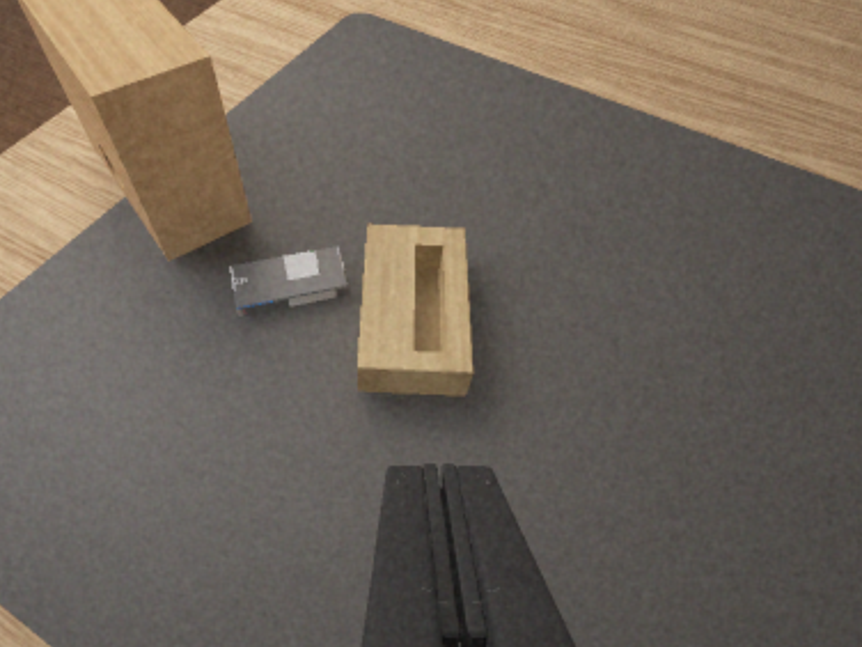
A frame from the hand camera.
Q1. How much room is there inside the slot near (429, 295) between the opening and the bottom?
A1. about 0.7 inches

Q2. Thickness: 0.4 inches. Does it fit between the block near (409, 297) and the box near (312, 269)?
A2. no

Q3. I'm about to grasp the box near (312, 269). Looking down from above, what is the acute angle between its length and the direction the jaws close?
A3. about 16°

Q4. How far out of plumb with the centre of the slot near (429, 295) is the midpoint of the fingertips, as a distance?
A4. about 4.1 inches

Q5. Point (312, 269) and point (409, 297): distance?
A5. about 2.0 inches

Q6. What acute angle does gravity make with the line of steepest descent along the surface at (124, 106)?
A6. about 0°

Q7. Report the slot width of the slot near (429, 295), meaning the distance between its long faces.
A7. about 0.5 inches

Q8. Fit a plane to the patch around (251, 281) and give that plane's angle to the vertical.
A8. about 90°

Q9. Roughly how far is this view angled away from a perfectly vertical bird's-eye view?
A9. about 33°

